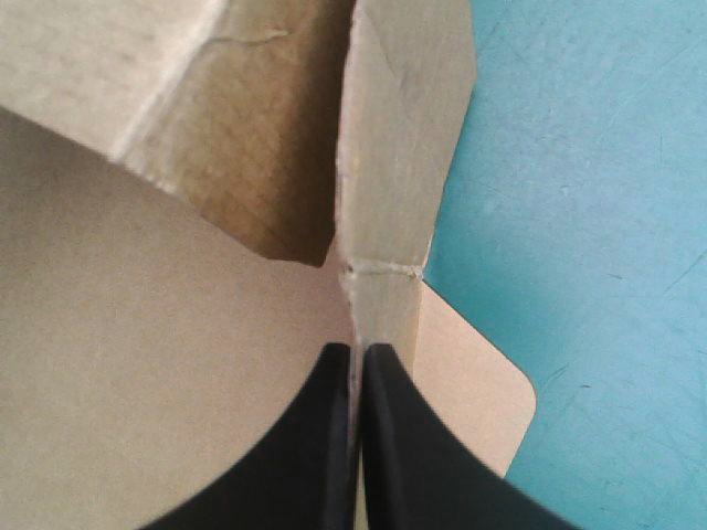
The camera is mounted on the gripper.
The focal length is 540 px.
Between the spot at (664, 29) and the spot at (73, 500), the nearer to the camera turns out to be the spot at (664, 29).
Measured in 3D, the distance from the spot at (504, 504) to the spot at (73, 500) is three hundred fifty-nine millimetres.
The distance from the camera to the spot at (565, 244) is two hundred seventy-one millimetres.
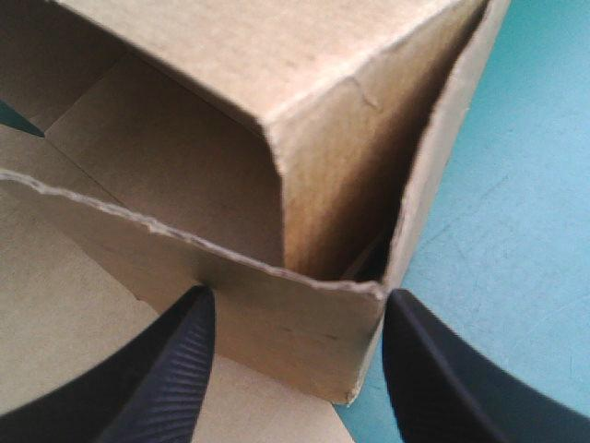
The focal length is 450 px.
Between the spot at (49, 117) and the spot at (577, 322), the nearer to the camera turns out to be the spot at (577, 322).
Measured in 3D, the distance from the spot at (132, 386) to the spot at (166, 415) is fourteen millimetres.
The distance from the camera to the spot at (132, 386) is seventy-four millimetres.
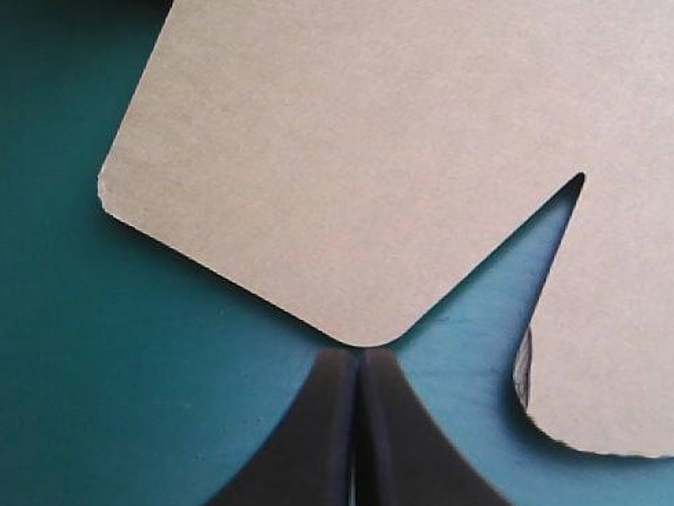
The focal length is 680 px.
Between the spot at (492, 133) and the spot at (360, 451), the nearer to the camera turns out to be the spot at (360, 451).
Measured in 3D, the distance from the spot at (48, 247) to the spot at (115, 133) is fifty millimetres.
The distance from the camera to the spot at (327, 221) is two hundred forty-three millimetres.
